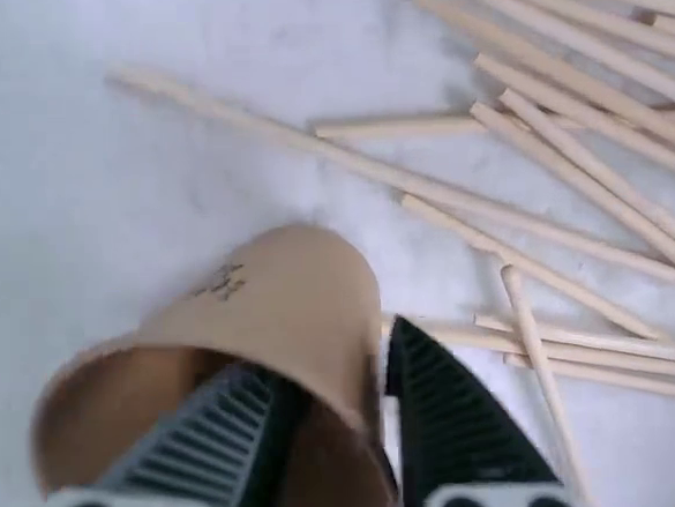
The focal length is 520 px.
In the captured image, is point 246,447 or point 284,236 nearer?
point 246,447

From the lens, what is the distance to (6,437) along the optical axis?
0.206m

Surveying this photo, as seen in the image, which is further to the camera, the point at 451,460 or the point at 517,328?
the point at 517,328

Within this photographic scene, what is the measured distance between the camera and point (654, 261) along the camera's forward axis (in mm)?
170

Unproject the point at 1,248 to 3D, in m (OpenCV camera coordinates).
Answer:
(-0.109, -0.002, 0.170)

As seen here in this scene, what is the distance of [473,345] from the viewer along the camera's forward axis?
7.05 inches

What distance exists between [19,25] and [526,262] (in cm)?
16.4

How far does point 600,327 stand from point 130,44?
173 mm

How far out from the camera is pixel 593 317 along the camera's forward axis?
17.9 centimetres

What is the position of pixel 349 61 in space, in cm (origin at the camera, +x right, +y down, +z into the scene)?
(0.3, -5.4, 14.6)

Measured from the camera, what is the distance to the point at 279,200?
16.1 cm

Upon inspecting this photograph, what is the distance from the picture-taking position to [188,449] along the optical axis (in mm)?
89

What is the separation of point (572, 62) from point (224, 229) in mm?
112

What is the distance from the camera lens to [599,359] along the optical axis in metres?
0.181

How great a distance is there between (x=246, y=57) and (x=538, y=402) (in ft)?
0.517

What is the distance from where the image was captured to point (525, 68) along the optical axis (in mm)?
144

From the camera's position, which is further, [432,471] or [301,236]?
[301,236]

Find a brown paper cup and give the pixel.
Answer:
(275, 326)
